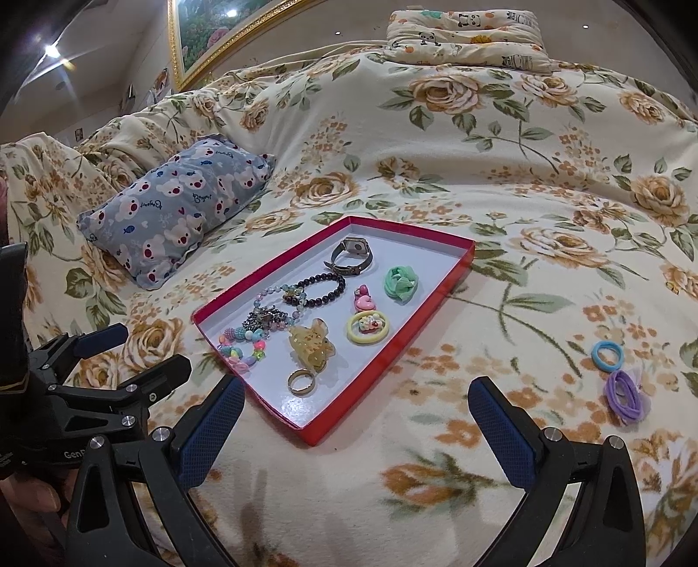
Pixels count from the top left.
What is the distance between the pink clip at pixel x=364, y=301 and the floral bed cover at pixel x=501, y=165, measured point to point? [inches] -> I'd say 18.7 inches.
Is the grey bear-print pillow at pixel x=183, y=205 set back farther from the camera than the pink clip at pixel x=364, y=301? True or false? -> True
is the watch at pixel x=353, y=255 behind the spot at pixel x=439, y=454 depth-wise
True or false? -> True
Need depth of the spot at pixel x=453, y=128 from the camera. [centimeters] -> 49.0 centimeters, roughly.
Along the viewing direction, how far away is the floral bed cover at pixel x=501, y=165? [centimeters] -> 47.0 centimeters.
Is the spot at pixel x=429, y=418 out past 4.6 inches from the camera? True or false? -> True
